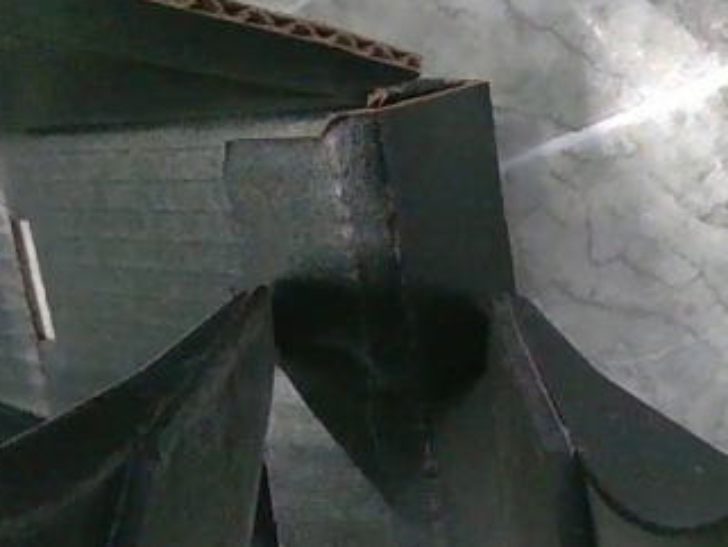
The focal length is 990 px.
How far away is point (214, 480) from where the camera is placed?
0.352 feet

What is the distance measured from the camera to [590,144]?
0.154 m

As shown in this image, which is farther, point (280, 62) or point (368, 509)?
point (368, 509)

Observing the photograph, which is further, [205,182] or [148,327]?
[148,327]

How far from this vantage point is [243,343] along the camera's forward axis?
0.126 meters

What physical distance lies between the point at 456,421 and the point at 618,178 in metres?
0.046

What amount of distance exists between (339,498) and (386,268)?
0.130 feet

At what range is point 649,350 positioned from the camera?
0.160 meters

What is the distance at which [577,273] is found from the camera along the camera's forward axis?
16.2 cm

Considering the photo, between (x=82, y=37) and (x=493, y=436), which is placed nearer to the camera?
(x=82, y=37)

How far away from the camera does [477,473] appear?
0.496 feet

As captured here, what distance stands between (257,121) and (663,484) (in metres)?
0.089

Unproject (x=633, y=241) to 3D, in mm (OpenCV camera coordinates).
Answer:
(43, -5, 155)

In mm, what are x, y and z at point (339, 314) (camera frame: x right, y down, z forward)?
(-3, 6, 143)

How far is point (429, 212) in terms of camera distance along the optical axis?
5.48 inches

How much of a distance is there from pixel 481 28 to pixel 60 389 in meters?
0.118

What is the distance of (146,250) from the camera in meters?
0.176

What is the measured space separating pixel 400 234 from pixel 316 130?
1.8 centimetres

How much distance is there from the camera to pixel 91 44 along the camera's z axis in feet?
0.347

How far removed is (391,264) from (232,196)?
2.9 cm

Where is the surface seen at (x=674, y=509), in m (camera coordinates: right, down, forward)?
(0.022, 0.016, 0.068)

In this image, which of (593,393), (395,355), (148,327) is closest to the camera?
(593,393)

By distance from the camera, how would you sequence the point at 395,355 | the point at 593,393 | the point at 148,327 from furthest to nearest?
the point at 148,327, the point at 395,355, the point at 593,393
